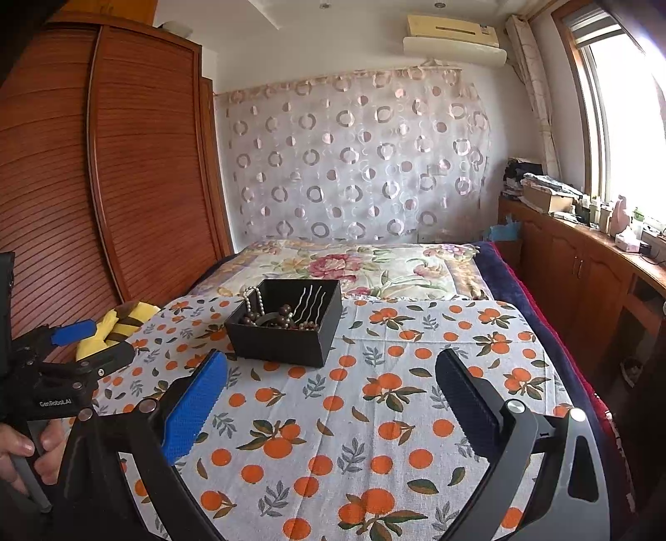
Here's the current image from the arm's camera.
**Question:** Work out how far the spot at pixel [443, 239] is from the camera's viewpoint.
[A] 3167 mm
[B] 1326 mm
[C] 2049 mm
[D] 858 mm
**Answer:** C

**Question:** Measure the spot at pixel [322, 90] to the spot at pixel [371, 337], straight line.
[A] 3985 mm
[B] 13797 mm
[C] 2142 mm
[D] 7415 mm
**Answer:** C

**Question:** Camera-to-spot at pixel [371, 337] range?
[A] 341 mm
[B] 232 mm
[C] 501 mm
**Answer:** A

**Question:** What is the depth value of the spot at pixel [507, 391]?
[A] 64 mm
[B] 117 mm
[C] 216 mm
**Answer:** C

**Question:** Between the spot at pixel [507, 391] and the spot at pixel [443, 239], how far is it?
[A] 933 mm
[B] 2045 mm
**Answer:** B

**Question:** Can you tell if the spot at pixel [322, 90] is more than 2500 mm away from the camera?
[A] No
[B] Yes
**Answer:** A

